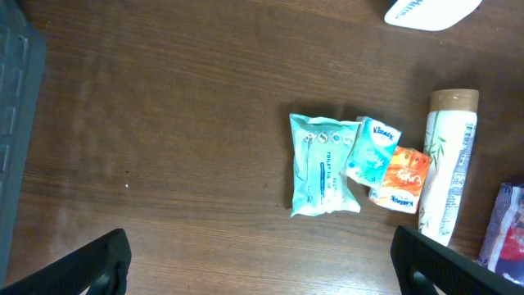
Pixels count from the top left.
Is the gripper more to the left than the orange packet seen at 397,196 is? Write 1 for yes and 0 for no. 1
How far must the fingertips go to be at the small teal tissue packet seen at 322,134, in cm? 22.6
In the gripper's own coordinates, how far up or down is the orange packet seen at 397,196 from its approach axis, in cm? 12.4 down
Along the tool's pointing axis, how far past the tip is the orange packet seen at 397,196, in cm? 19.5
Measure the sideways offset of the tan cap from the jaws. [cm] 22.1 to the right
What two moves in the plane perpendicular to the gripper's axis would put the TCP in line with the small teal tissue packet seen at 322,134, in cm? 6.9 to the right, 4.8 down
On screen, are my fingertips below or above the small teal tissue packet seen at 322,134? below
